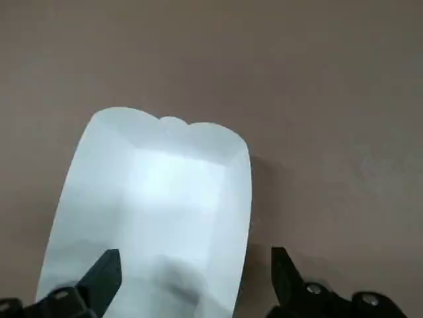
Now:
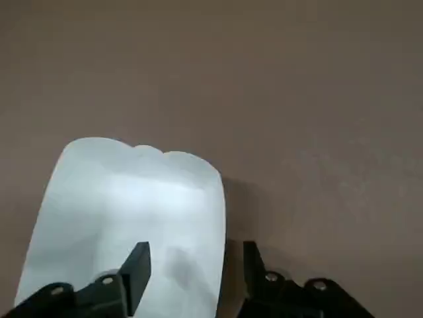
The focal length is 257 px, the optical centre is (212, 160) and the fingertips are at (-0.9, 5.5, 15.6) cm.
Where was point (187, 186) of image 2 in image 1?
[212, 163]
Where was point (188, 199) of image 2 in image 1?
[212, 179]
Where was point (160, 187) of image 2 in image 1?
[183, 165]
